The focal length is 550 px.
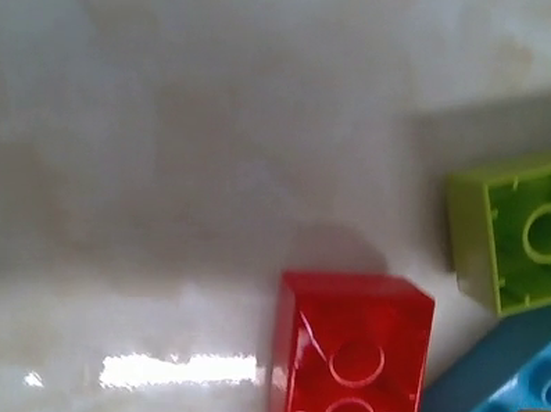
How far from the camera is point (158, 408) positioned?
0.140m

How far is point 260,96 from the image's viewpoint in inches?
5.19

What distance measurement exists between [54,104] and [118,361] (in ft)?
0.215

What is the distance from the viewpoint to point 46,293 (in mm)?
131

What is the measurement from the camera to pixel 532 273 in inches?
5.28

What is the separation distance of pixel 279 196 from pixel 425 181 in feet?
0.124

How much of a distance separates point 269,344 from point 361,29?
0.082m

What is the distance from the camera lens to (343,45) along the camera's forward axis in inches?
5.24

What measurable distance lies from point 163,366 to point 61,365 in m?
0.026

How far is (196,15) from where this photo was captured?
0.127m

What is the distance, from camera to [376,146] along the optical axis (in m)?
0.138

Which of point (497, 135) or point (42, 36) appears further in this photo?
point (497, 135)

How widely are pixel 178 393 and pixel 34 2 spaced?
0.331 feet

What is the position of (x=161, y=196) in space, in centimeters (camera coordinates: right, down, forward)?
(-2.8, -0.2, 13.2)

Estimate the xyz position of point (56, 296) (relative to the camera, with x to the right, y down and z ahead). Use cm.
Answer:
(-5.4, 2.2, 13.1)

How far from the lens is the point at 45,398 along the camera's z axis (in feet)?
0.442

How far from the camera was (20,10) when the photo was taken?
12.0 centimetres

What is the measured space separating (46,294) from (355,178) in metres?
0.082

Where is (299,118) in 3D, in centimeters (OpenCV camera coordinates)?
(0.6, -2.1, 13.4)
